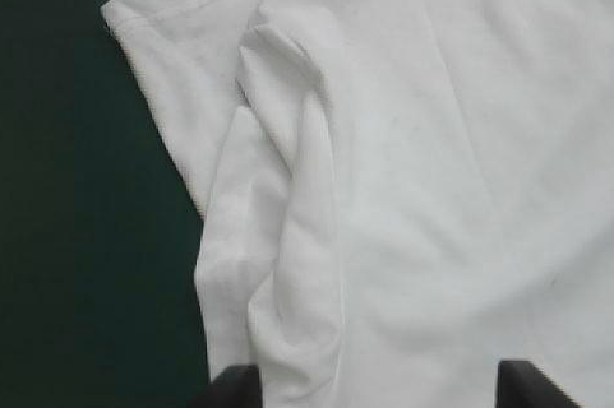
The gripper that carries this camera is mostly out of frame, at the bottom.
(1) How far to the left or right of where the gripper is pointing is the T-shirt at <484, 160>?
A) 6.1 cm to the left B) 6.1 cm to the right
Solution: B
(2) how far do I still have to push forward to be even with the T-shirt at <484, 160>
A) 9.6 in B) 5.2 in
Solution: A
